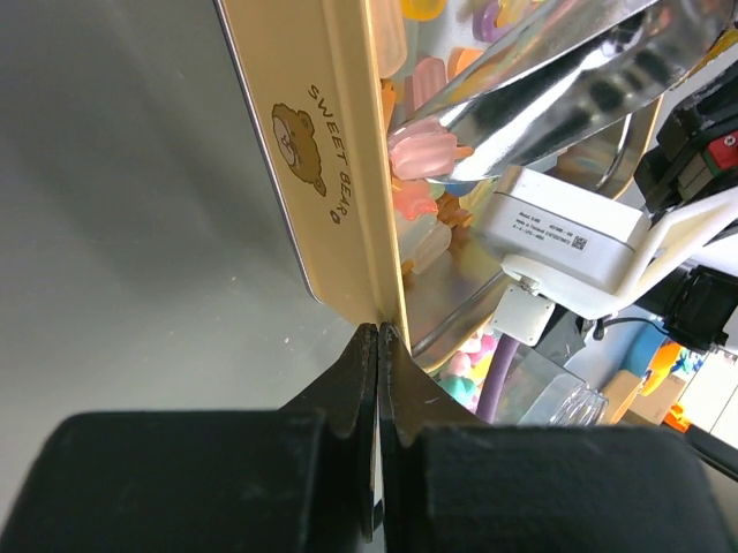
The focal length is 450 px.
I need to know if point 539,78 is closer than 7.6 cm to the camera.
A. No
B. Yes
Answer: A.
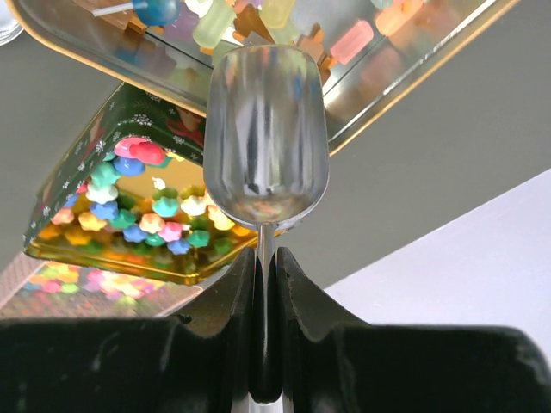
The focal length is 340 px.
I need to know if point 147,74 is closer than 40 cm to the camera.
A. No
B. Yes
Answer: B.
